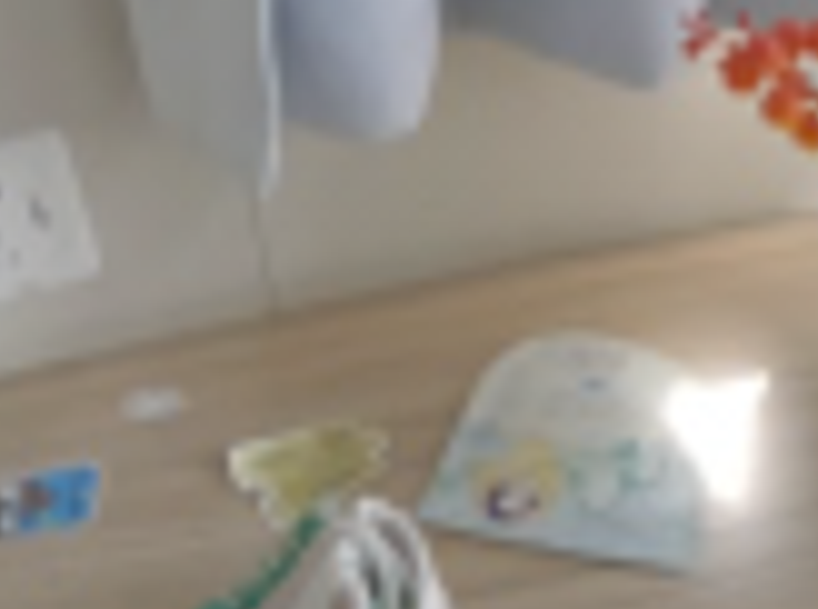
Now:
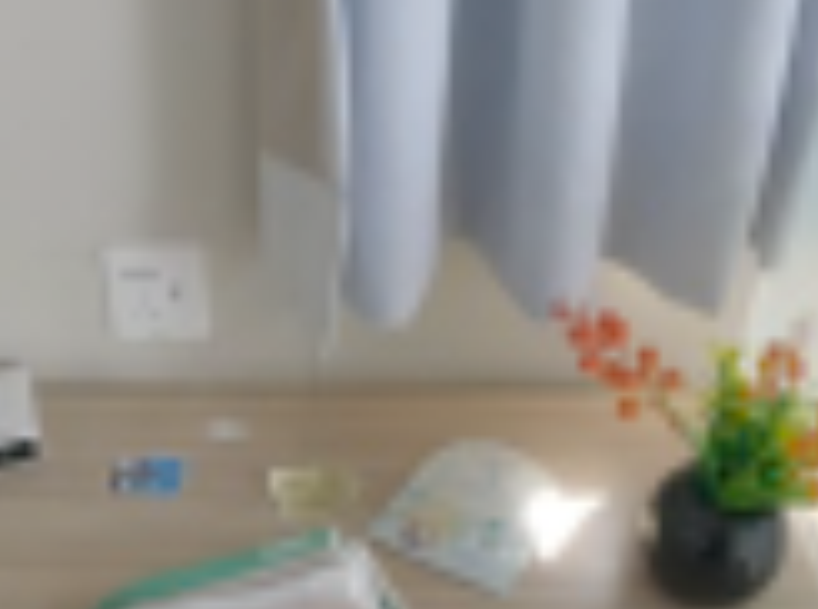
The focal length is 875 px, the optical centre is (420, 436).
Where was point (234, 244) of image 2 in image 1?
[108, 115]
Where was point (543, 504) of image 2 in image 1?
[684, 406]
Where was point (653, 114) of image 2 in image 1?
out of view
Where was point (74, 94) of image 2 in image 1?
out of view
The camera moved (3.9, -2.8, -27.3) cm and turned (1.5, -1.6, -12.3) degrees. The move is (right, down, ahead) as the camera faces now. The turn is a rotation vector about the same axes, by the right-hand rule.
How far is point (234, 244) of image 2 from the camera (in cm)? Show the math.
Match in image 1: (108, 115)
Lens distortion: too large to triangulate
Depth: about 69.3 cm
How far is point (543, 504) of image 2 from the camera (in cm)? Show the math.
Match in image 1: (684, 406)
Lens distortion: too large to triangulate
Depth: about 66.8 cm
